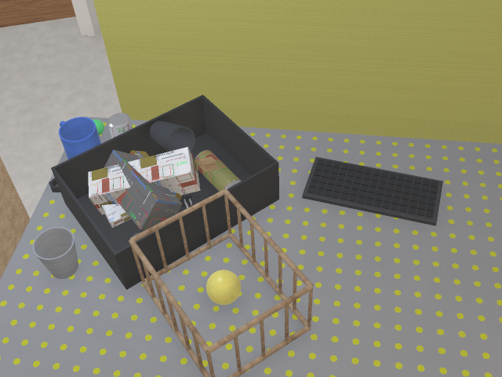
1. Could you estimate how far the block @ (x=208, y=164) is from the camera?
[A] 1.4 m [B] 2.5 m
A
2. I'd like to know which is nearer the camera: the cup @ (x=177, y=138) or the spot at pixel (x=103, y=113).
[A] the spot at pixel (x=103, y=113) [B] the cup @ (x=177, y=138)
B
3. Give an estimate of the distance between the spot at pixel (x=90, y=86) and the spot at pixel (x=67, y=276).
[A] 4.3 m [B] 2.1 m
B
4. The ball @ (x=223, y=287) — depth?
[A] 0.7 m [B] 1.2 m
B
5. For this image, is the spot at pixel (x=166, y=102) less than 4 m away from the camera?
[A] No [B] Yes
B
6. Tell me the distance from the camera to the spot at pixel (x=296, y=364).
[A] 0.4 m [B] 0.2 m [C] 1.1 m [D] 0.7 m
C
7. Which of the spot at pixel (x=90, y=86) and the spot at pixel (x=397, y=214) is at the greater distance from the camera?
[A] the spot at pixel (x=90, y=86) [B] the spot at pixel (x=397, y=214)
A
